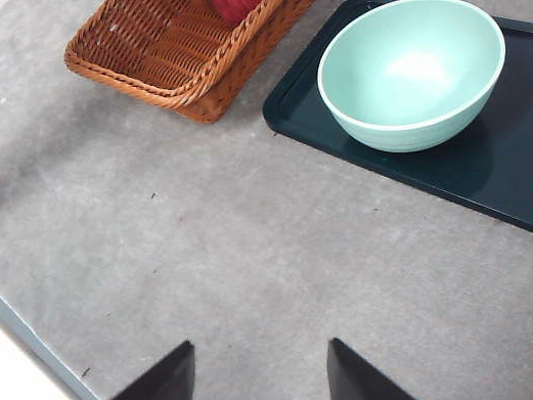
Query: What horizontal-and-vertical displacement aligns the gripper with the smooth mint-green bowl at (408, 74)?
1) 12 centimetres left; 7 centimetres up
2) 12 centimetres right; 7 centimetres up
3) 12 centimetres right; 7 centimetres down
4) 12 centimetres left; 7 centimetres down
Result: 2
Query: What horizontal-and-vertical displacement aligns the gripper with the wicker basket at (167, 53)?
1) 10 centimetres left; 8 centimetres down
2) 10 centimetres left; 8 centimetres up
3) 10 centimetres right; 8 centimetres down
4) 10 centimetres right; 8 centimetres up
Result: 2
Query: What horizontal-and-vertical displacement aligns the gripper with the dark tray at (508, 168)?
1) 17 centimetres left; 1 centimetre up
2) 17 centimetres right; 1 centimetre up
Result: 2
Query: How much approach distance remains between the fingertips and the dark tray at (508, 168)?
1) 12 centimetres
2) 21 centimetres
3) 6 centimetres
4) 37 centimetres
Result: 2
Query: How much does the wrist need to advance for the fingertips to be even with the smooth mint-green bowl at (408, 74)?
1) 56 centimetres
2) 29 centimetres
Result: 2
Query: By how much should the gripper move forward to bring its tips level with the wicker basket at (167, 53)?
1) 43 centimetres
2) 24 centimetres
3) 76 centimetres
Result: 1
